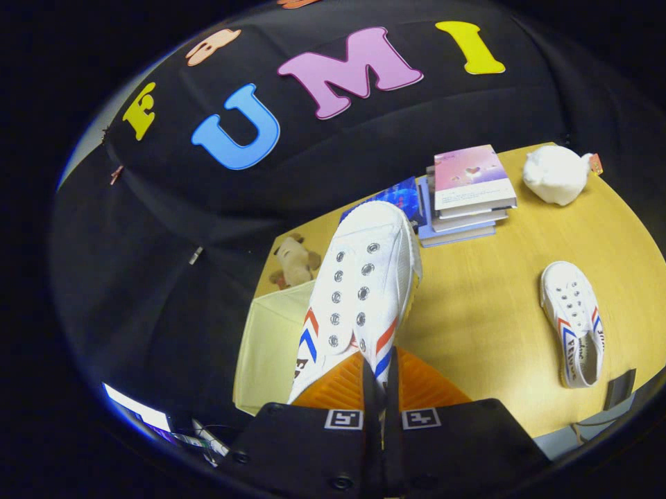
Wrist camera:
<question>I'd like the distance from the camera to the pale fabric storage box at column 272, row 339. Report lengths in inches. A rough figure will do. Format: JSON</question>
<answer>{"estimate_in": 17}</answer>
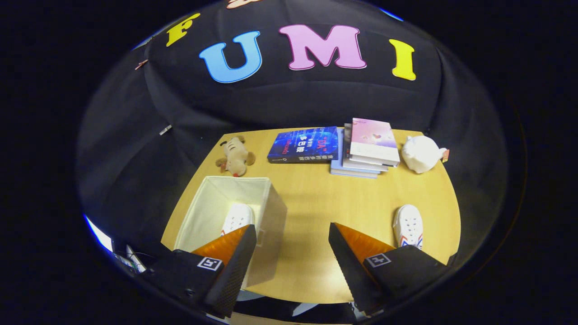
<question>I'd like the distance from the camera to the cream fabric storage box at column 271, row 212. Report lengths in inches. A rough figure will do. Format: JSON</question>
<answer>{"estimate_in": 12}</answer>
